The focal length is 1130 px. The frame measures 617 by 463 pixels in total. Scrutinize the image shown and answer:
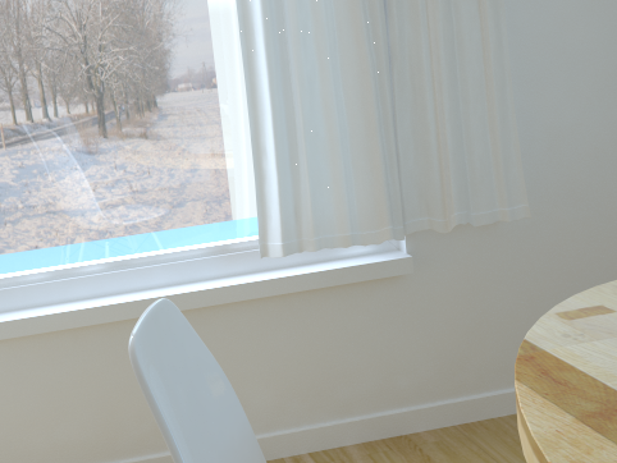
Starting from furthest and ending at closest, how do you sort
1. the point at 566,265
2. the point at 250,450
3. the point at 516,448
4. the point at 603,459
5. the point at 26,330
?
the point at 566,265
the point at 516,448
the point at 26,330
the point at 250,450
the point at 603,459

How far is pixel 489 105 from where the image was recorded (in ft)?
10.6

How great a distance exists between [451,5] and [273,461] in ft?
4.56

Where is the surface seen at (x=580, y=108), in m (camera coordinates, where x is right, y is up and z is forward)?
(0.80, 0.36, 3.39)

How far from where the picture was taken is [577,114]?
3392 mm

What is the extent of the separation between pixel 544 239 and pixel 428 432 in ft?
2.20

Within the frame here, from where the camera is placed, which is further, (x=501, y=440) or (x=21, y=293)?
(x=501, y=440)

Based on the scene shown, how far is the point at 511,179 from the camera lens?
10.7 feet

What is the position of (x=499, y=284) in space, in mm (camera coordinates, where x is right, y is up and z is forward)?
(566, -157, 3413)

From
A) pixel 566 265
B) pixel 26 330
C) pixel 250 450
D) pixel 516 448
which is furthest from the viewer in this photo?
pixel 566 265

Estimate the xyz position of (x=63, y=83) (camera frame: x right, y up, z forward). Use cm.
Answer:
(-67, 41, 307)

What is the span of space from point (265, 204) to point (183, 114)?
347mm

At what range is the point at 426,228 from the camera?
3.22m

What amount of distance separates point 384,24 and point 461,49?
251 millimetres

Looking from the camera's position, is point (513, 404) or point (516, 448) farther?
point (513, 404)

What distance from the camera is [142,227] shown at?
10.5 feet

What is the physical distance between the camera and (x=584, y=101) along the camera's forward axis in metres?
3.39

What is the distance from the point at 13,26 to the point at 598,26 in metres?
1.68

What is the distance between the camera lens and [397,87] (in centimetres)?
314

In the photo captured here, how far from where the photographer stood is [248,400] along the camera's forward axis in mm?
3262

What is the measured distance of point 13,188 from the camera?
121 inches

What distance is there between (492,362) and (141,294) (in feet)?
3.56

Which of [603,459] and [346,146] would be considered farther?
[346,146]
